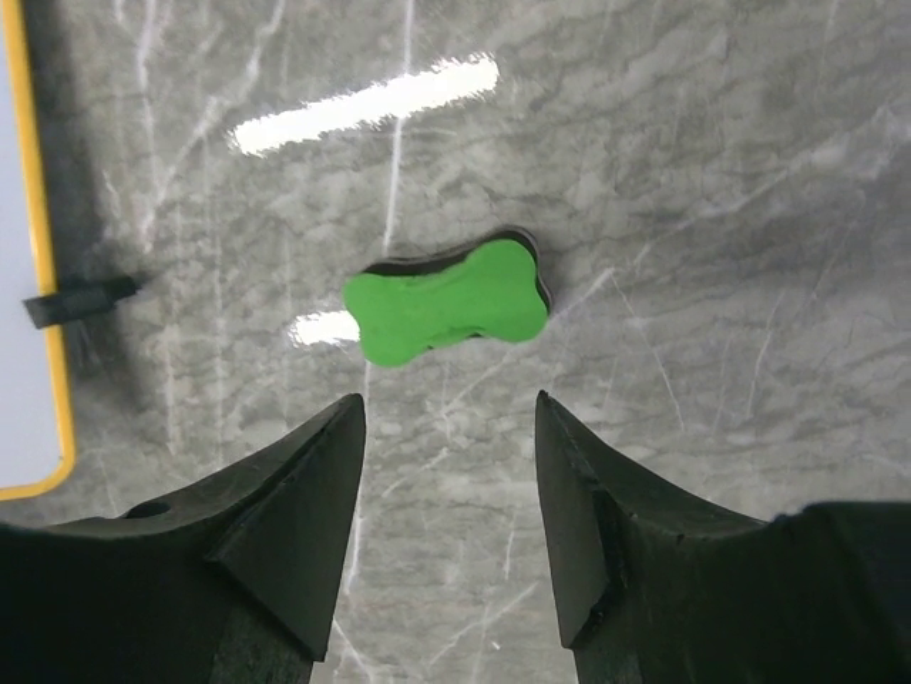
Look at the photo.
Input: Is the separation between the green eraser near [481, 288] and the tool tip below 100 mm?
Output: Yes.
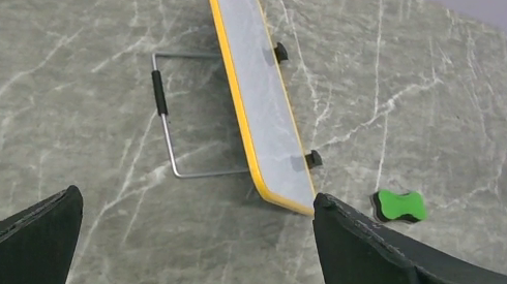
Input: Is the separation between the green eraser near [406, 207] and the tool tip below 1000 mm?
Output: Yes.
